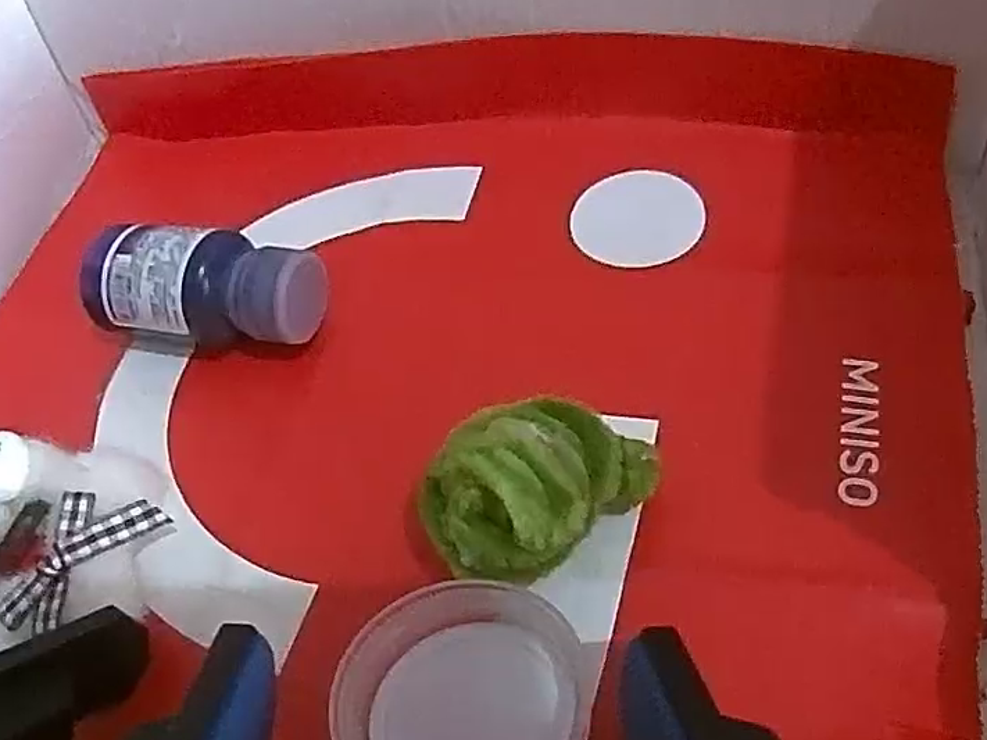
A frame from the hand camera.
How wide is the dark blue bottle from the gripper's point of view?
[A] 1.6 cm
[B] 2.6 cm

B

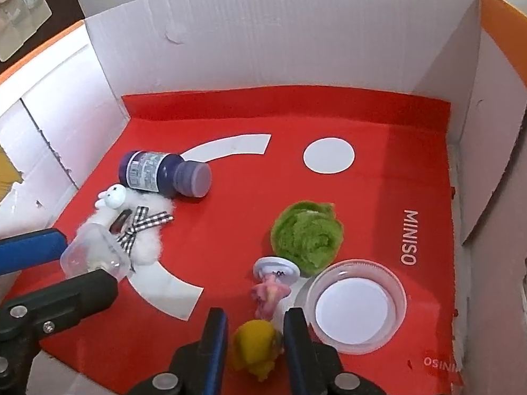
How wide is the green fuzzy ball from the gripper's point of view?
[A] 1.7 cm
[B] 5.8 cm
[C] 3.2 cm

C

